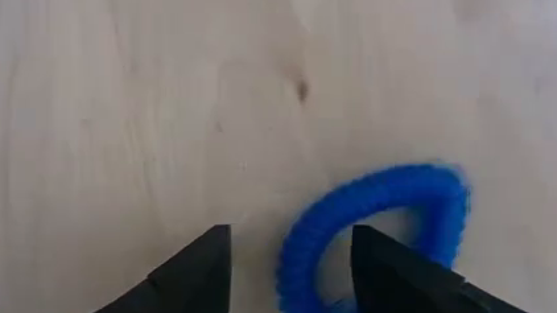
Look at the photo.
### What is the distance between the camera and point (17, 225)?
105 mm

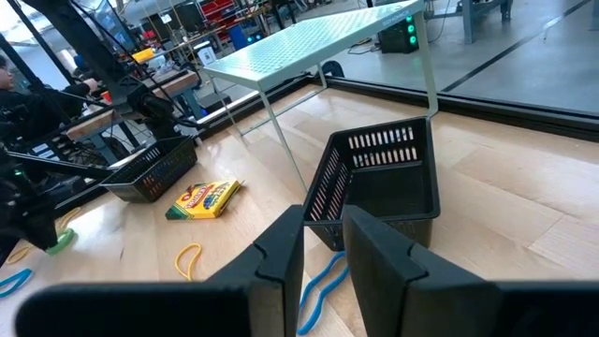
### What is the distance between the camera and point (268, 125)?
630 mm

